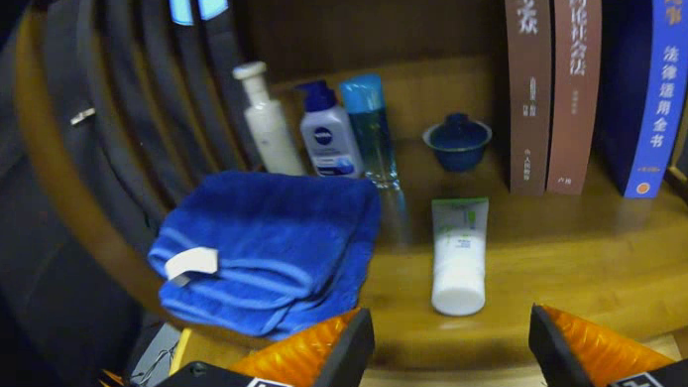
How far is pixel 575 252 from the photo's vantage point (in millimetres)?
211

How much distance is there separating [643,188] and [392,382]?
308mm

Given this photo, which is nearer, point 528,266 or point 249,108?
point 528,266

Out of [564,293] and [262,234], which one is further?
[262,234]

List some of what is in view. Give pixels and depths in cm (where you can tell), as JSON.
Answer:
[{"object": "white tube", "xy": [459, 256], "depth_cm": 21.6}, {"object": "tall clear blue bottle", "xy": [371, 127]}, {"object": "wooden countertop", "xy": [603, 271], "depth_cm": 18.4}, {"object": "folded blue towel", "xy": [266, 251], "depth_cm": 23.2}, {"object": "slim white pump bottle", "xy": [266, 117], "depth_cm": 35.2}, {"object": "small dark blue cup", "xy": [457, 142], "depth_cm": 32.5}]

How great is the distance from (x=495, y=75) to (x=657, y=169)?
0.821ft

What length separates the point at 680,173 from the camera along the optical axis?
20.5 cm

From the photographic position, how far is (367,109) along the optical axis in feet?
1.002

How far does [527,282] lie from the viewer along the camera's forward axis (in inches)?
8.16

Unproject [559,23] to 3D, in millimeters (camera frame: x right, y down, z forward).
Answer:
(157, -159, 181)

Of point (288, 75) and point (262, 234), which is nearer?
point (262, 234)

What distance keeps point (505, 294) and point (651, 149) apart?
0.682ft

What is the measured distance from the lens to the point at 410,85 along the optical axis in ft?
1.360

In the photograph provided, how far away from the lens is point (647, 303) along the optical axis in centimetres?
14.3

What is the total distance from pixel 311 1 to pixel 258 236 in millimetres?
351

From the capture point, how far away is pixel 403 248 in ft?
0.925

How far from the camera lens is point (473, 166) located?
0.343m

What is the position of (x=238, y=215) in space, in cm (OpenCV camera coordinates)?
(-9.6, 2.2, 28.0)
